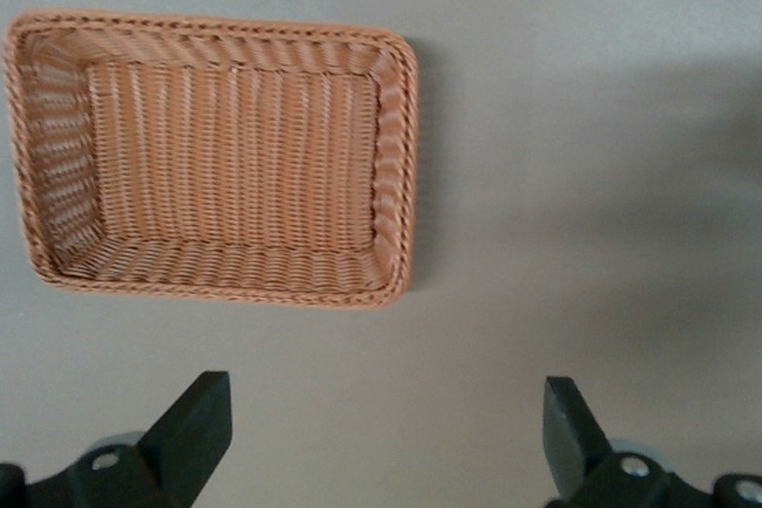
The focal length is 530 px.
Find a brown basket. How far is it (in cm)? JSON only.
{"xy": [202, 157], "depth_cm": 51.1}
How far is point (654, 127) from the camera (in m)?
0.51
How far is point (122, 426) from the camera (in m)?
0.57
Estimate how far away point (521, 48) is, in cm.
49.4
